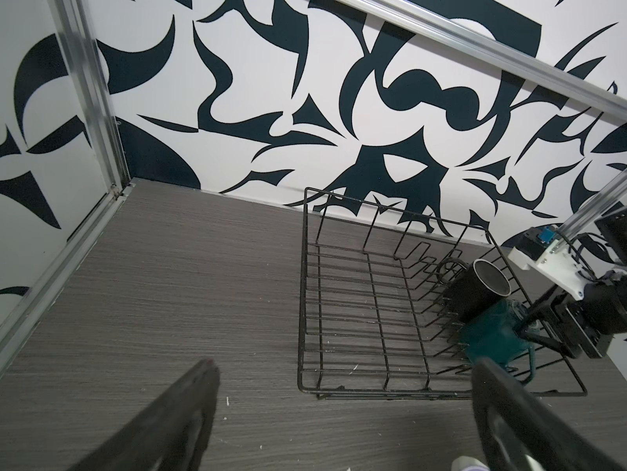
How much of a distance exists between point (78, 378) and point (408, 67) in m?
0.637

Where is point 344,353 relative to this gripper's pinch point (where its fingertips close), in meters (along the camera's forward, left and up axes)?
(0.336, -0.043, -0.132)

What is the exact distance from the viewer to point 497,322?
1.337ft

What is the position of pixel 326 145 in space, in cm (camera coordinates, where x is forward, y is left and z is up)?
(54.9, -3.0, 17.8)

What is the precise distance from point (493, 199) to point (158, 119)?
2.660 feet

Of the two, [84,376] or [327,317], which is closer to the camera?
[84,376]

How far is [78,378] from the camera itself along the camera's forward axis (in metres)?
0.334

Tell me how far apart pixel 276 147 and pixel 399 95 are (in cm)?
26.2

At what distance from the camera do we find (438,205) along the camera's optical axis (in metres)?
0.680

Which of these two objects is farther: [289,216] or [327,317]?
[289,216]

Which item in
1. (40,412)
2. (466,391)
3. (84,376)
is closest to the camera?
(40,412)

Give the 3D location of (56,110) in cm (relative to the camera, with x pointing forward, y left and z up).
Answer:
(39.9, 35.7, 16.4)

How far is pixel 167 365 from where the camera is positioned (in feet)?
1.189

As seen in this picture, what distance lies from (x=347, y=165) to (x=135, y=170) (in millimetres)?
432

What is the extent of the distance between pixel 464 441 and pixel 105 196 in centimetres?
73.5

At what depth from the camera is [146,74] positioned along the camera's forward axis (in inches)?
17.60

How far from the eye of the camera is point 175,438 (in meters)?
0.082

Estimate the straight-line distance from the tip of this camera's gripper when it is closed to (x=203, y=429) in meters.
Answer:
0.048

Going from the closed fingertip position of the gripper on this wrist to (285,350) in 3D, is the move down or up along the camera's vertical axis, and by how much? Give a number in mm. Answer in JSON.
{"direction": "down", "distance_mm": 115}

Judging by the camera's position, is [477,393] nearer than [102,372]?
Yes

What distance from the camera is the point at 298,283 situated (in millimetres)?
497

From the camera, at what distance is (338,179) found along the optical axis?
1.982 feet

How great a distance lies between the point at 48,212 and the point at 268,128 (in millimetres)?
352

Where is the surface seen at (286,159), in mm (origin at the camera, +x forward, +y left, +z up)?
(563, 55, 154)

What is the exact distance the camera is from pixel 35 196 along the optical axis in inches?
15.45

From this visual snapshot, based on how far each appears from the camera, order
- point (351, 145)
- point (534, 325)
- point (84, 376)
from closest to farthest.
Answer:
point (84, 376) < point (534, 325) < point (351, 145)

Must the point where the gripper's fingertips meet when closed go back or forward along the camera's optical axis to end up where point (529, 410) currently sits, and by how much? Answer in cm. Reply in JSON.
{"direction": "back", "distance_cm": 3.2}
